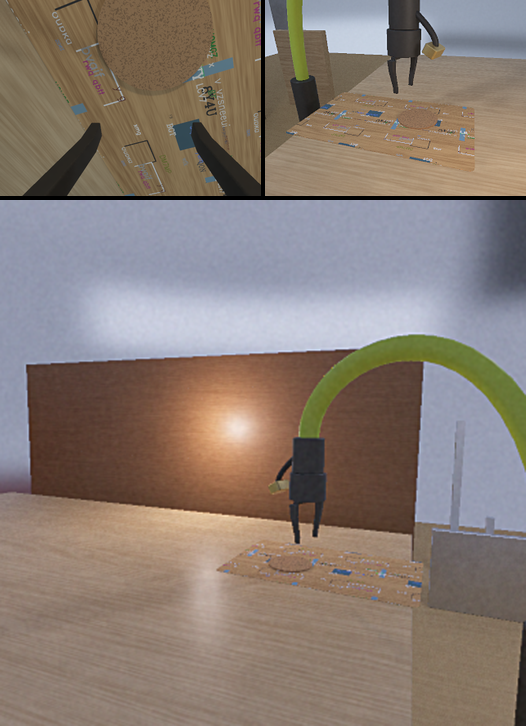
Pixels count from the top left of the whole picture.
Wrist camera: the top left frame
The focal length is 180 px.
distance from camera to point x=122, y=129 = 212 mm.
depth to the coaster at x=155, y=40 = 159 mm.
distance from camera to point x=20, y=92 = 201 mm.
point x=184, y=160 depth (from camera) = 228 mm.
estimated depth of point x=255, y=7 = 142 mm.
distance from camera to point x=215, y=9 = 146 mm.
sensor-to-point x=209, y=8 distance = 143 mm.
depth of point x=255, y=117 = 190 mm.
